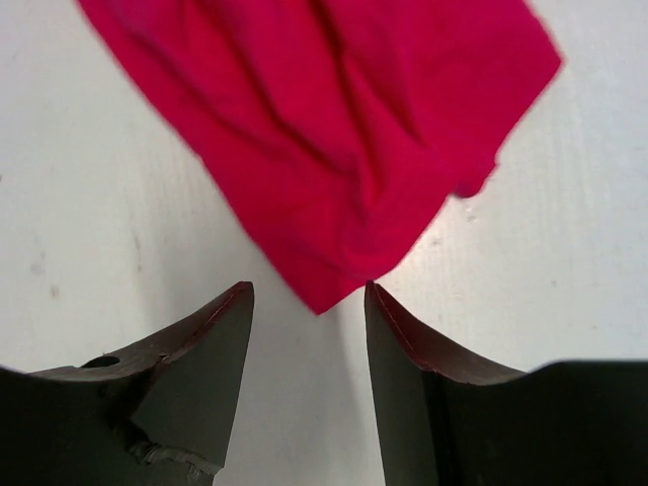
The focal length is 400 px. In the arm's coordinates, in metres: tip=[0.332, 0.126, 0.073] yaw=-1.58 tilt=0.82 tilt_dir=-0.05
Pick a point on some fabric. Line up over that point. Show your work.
Fabric: pixel (336, 116)
Spot straight below the gripper: (308, 273)
Gap right in the picture ≈ 0.014 m
Gap up in the picture ≈ 0.077 m
Picture right, in the arm's axes = (cos(yaw), sin(yaw)) = (cos(-1.58), sin(-1.58)) = (-0.009, -1.000)
Picture up, in the arm's axes = (-sin(yaw), cos(yaw)) = (1.000, -0.009)
Move = gap right × picture right + gap up × picture up = 0.014 × (-0.009, -1.000) + 0.077 × (1.000, -0.009) = (0.077, -0.015) m
New position = tip + move = (0.332, 0.126) + (0.077, -0.015) = (0.409, 0.111) m
Distance to move = √(0.077² + (-0.015)²) = 0.078 m
Lined up before moving (within 0.02 m)? 0.078 ≥ 0.02, so no
